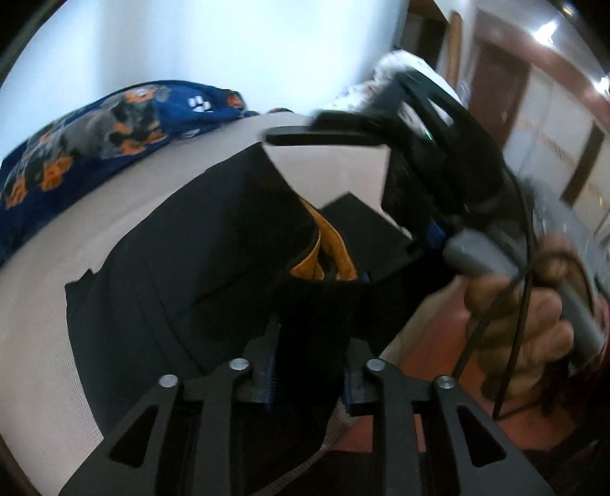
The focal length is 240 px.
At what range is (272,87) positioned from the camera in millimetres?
624

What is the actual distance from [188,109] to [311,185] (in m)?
0.326

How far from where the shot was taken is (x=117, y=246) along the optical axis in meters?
0.211

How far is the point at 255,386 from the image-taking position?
67mm

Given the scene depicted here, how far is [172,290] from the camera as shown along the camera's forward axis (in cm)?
17.3

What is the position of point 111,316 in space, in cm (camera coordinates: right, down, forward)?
(-18.4, 5.5, 16.2)

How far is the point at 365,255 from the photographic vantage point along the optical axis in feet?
0.828

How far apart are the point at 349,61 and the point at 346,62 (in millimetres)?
21

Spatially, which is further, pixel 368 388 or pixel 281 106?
pixel 281 106

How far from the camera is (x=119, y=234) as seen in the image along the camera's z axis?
231 millimetres

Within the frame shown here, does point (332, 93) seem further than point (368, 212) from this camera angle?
Yes

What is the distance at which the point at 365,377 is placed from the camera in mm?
70

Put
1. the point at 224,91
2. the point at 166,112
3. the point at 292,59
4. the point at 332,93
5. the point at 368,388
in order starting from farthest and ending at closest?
1. the point at 332,93
2. the point at 292,59
3. the point at 224,91
4. the point at 166,112
5. the point at 368,388

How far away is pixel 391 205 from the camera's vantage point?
181mm

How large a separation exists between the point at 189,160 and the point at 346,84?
2.927ft

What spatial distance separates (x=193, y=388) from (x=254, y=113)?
2.402ft

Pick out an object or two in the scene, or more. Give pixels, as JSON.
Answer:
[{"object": "blue blanket", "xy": [95, 129]}, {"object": "bed", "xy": [34, 298]}]

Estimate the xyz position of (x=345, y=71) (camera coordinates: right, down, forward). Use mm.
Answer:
(179, -835, 791)
